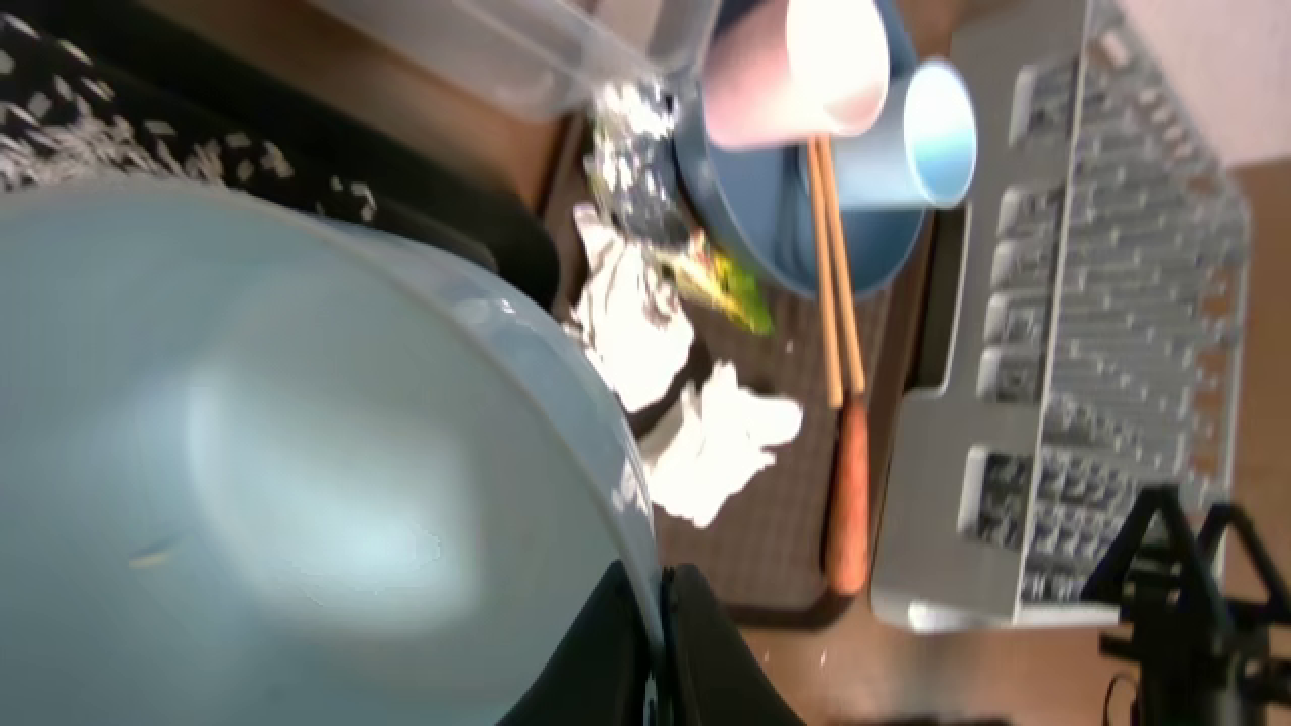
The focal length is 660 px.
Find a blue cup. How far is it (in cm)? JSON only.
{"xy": [902, 164], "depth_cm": 34.9}
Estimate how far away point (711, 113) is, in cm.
34.1
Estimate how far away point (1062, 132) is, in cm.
45.5
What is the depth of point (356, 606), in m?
0.137
